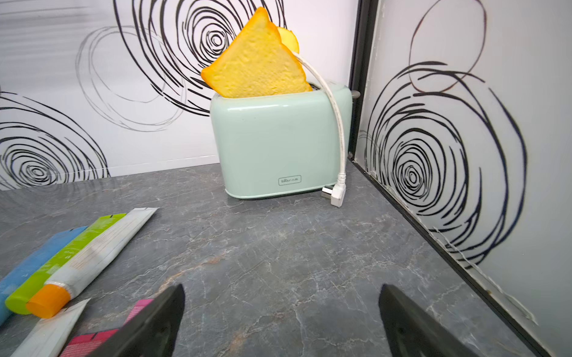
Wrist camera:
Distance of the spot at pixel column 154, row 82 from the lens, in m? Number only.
0.430
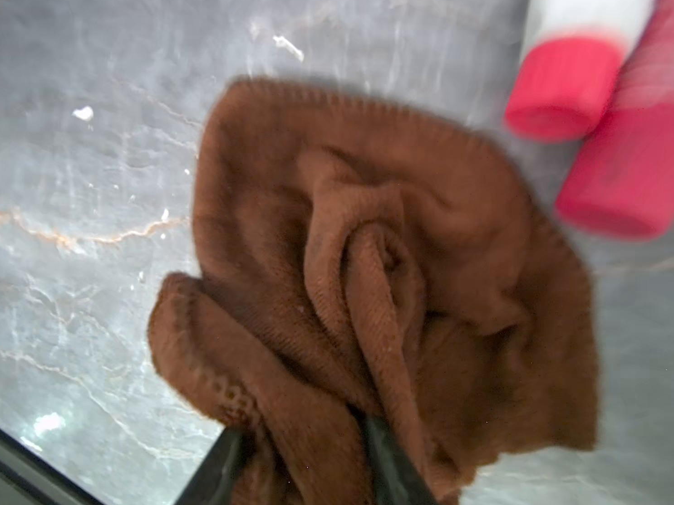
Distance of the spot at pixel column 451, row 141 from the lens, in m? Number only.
0.122
